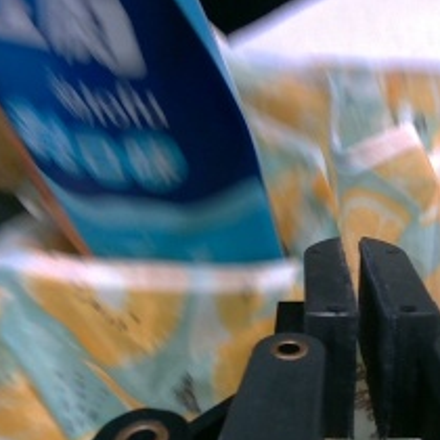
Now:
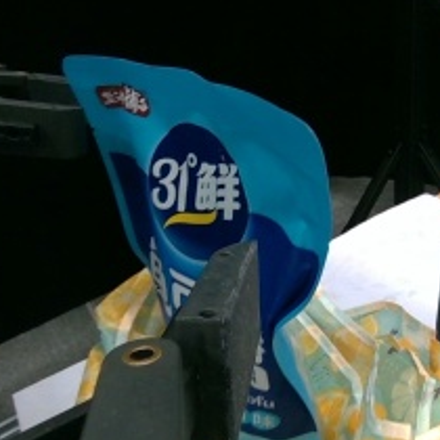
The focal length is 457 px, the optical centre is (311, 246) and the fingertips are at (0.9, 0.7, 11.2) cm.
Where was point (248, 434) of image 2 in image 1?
[137, 207]
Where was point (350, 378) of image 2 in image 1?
[296, 147]
